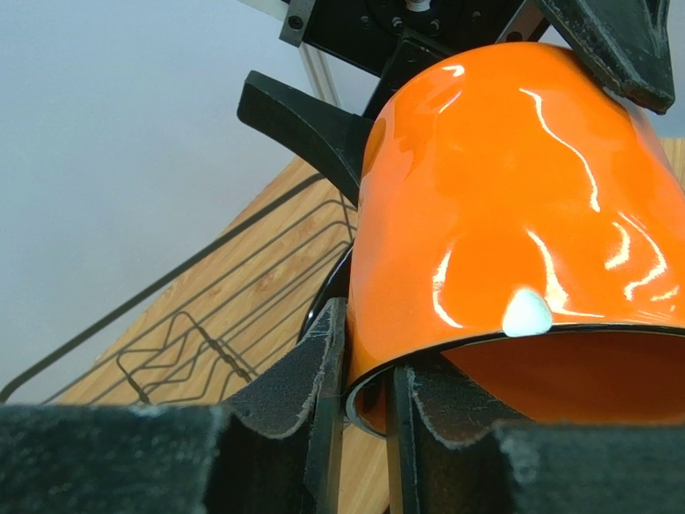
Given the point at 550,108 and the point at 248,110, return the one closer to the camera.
The point at 550,108.
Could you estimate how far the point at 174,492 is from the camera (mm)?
Around 31 mm.
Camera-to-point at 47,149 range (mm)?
Around 588 mm.
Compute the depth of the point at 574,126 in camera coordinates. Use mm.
Around 106 mm.
